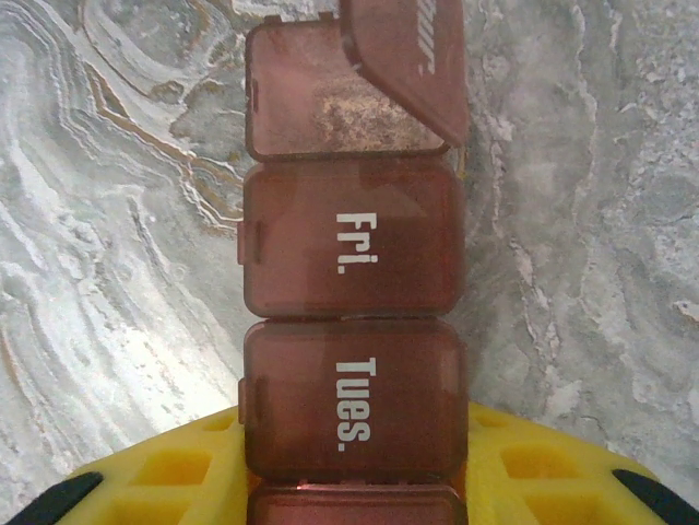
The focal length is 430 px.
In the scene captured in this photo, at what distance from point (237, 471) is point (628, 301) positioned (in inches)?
3.55

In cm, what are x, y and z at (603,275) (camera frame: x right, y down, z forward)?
(5.8, 0.3, 9.8)

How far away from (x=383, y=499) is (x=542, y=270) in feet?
0.203

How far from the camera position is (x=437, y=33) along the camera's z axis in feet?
0.246

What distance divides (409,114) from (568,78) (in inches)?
2.05

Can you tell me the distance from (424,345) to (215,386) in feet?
0.212

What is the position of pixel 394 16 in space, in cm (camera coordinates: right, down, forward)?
(0.8, -4.3, 7.4)

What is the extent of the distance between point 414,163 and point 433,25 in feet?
0.081

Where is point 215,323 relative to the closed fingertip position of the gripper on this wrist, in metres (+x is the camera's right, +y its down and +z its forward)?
(-0.037, -0.019, 0.020)

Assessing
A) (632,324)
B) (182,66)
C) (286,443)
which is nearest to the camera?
(286,443)

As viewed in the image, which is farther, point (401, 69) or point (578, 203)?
point (578, 203)

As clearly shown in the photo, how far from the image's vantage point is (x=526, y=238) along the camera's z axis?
10.1 cm

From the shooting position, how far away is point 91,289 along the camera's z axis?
0.119 m

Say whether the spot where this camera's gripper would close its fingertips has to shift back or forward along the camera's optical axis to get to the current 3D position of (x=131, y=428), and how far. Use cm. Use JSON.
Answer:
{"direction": "forward", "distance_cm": 2.2}

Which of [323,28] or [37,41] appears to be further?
[37,41]

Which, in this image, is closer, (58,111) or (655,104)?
(655,104)

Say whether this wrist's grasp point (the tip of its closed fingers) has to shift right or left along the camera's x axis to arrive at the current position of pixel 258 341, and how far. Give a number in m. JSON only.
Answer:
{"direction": "left", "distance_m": 0.018}

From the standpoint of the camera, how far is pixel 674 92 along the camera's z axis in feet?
0.318

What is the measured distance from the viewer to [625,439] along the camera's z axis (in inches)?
3.78

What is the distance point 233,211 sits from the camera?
11.3 cm

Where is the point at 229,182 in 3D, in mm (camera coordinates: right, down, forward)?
(-32, -22, 114)

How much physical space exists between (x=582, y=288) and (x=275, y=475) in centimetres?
7.8

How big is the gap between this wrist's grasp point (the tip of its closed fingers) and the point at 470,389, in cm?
2.9

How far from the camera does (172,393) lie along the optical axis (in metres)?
0.114

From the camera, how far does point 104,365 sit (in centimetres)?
11.7

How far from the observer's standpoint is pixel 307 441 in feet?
0.244

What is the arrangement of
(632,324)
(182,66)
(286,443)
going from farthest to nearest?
(182,66), (632,324), (286,443)
